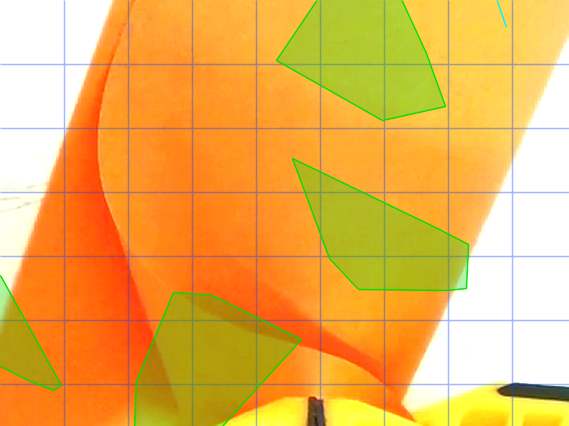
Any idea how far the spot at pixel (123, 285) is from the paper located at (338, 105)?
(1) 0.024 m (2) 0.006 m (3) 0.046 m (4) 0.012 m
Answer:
3
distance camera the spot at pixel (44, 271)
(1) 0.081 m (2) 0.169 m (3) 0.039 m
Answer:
1
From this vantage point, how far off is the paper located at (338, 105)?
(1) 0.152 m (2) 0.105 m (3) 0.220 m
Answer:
2
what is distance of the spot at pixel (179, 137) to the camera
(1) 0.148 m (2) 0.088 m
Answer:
2
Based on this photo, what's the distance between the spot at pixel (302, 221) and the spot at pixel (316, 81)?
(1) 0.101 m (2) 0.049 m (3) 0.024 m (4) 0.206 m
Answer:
3
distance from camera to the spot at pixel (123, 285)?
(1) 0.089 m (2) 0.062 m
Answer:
1
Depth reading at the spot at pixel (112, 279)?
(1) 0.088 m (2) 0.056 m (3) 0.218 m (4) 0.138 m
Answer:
1
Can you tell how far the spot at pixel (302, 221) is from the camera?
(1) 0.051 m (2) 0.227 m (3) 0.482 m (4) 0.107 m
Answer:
4
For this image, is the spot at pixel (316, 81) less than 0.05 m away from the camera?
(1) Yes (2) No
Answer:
2
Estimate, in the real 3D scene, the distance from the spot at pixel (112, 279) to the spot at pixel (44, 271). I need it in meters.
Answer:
0.010 m.
